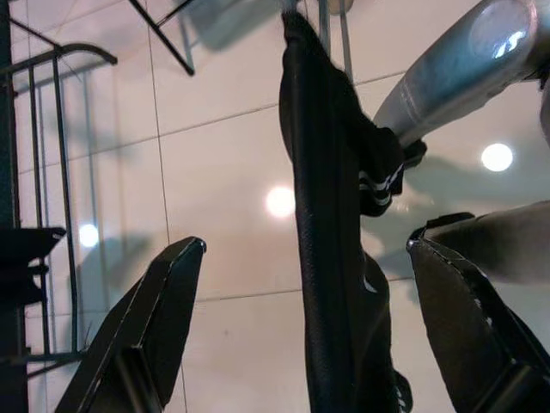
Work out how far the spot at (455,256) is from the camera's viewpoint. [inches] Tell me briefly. The camera sees the spot at (455,256) at a depth of 3.6 inches.
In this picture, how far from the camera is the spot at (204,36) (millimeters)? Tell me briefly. The spot at (204,36) lies at roughly 1059 millimeters from the camera.
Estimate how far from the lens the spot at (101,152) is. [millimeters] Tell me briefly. From the lens, the spot at (101,152) is about 1115 millimeters away.
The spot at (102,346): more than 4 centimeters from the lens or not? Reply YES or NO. YES
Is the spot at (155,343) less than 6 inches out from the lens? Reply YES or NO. YES
